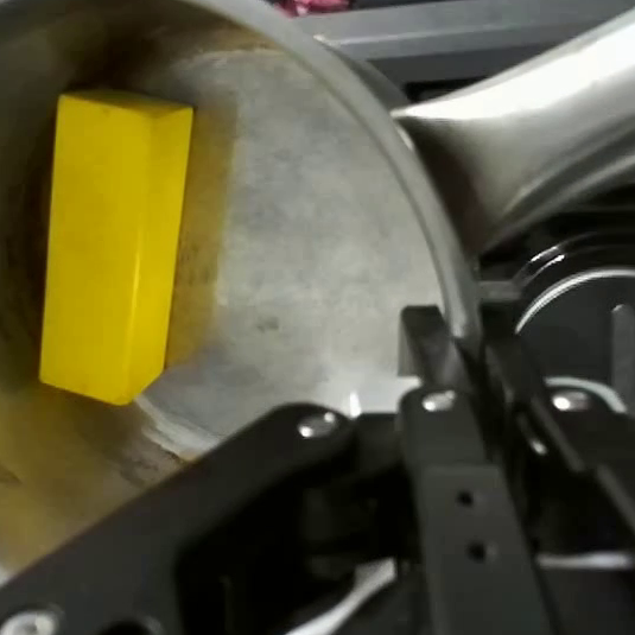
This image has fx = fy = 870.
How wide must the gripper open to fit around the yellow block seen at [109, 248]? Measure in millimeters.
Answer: 33 mm
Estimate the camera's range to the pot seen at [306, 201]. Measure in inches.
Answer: 8.5 in
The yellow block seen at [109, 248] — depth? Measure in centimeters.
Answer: 21.8 cm
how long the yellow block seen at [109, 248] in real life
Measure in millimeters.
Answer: 81 mm
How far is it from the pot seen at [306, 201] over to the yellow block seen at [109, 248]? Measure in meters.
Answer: 0.051 m
